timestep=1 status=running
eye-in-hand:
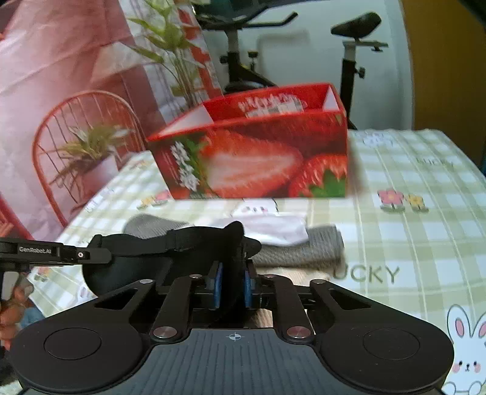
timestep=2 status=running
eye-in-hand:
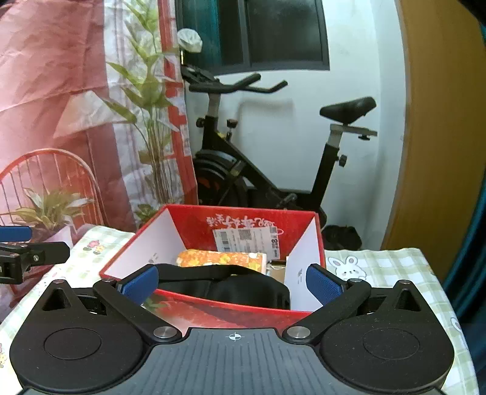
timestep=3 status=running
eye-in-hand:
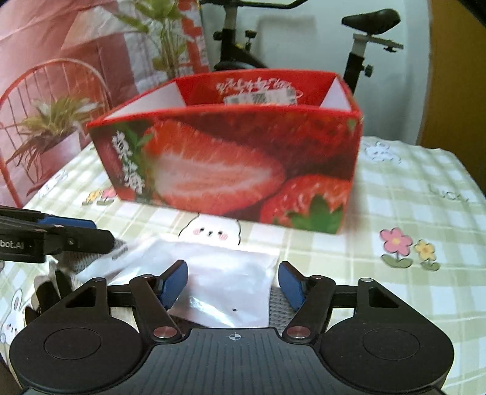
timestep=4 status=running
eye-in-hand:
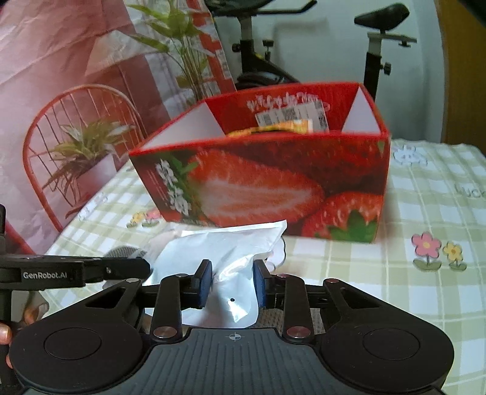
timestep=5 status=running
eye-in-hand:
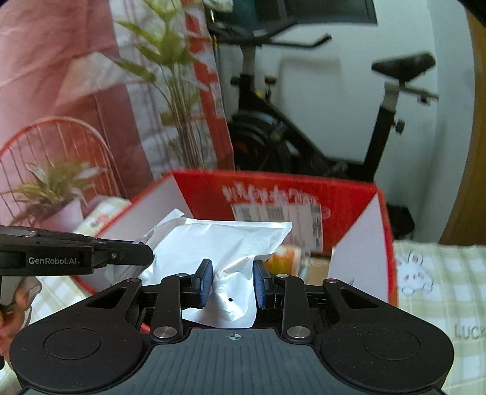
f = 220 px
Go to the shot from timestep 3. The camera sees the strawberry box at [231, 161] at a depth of 8 inches.
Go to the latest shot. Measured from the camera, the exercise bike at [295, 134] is 35 inches away.
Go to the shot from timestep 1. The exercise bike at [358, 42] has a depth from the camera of 25 inches.
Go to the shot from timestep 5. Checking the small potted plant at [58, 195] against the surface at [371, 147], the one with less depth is the small potted plant at [58, 195].
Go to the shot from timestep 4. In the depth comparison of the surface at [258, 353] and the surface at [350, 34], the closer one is the surface at [258, 353].
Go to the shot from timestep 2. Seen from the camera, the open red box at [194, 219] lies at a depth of 18 inches.
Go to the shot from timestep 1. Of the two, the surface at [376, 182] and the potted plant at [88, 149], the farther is the potted plant at [88, 149].
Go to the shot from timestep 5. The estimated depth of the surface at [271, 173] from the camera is 41 inches.
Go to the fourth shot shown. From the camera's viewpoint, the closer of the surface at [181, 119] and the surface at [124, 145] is the surface at [181, 119].
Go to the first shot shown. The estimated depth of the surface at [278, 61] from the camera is 44 inches.
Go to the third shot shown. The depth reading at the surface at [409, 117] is 28 inches.
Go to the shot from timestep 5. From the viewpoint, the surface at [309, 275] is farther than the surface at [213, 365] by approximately 10 inches.
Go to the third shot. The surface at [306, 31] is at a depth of 33 inches.
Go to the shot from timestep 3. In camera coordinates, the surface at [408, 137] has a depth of 28 inches.
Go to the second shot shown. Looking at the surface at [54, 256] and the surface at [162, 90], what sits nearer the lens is the surface at [54, 256].
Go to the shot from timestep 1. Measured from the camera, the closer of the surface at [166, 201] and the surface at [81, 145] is the surface at [166, 201].
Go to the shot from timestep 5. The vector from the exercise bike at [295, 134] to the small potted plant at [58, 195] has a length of 35 inches.
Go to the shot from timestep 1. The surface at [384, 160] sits 14 inches from the camera.
